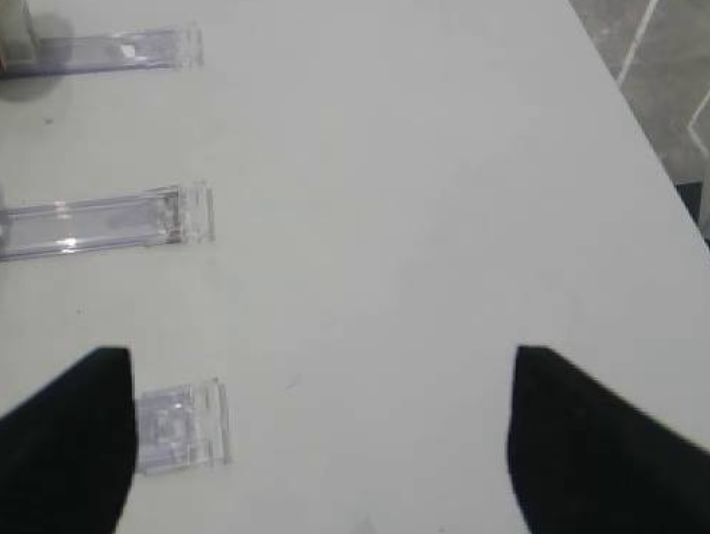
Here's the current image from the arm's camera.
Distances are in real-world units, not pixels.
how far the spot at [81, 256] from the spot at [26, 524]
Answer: ~0.279 m
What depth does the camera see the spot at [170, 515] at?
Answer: ~0.275 m
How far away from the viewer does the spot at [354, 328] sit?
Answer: ~0.331 m
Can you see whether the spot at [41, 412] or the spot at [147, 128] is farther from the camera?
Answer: the spot at [147, 128]
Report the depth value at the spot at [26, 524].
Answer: ~0.080 m
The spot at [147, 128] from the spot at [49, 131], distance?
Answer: ~0.052 m
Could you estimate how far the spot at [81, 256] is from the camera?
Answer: ~0.340 m
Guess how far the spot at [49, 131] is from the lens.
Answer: ~0.386 m
